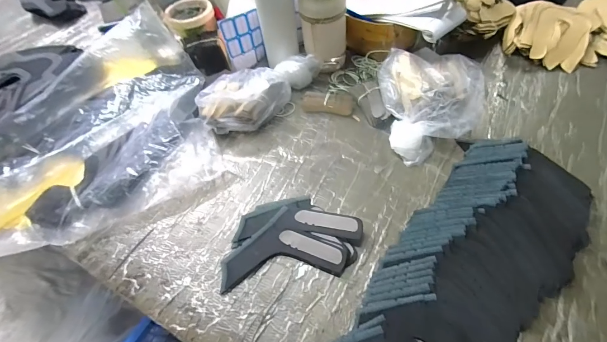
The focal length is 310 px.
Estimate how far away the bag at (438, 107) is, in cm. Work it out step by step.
Endpoints: (408, 52), (408, 166)
Actual size ≈ 18.3 cm
Size in pixels = 166 - 52 = 114 px
Depth = focal length · actual size / size in pixels = 310 · 18.3 / 114 = 49.8 cm
